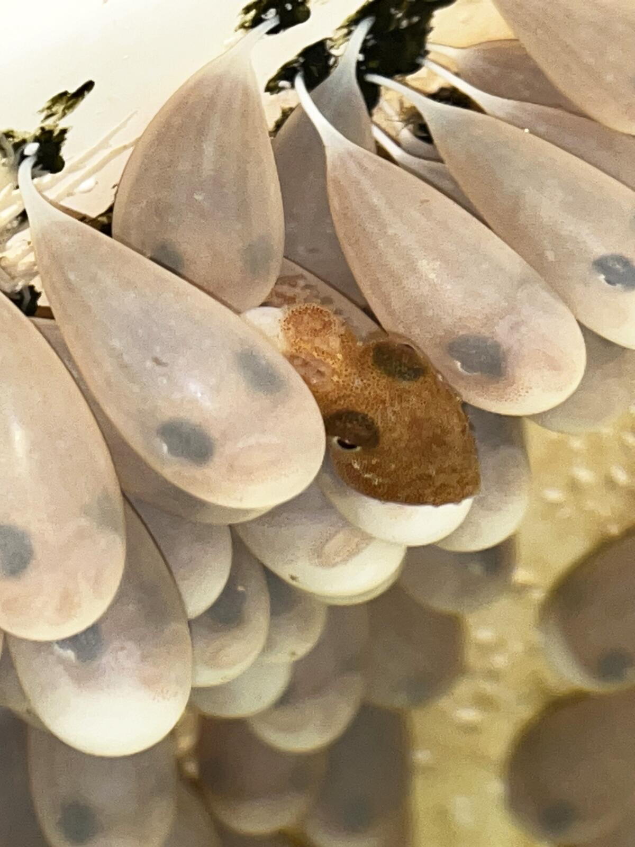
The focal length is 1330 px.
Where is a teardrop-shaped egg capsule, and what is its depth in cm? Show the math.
Position in the image: (177, 368)
Edge pixels: (19, 172), (296, 492)
Apparent size = sqrt((296 - 19)**2 + (492 - 172)**2) = 423 px
Physical size ~ 1.5 cm
Depth = focal length * physical size / apparent size = 1330 * 1.5 / 423 = 4.7 cm
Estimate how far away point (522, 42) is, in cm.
5.3
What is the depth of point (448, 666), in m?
0.059
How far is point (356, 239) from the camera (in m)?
0.051
